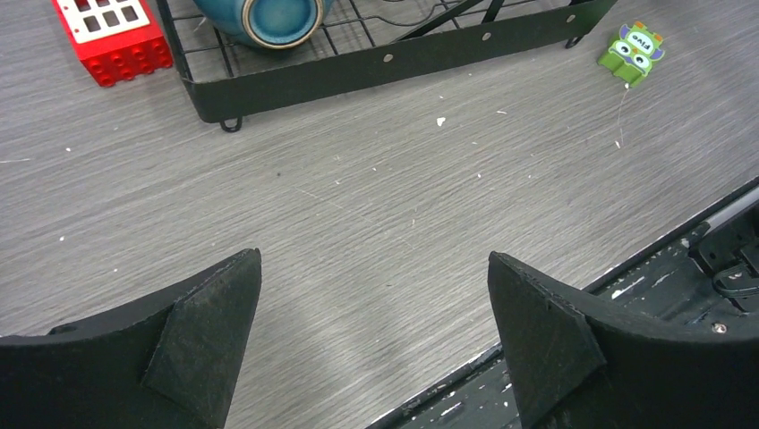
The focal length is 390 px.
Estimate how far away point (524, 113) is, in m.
0.38
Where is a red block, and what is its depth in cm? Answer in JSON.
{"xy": [112, 29], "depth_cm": 30.1}
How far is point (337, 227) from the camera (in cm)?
31.0
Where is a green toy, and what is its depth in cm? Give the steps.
Pixel: (634, 53)
Edges: (613, 37), (653, 66)
Apparent size = sqrt((653 - 613)^2 + (66 - 37)^2) = 49 px
Physical size: about 5.1 cm
Distance = focal length * physical size / apparent size = 390 * 5.1 / 49 = 40.6 cm
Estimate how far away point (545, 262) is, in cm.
32.9
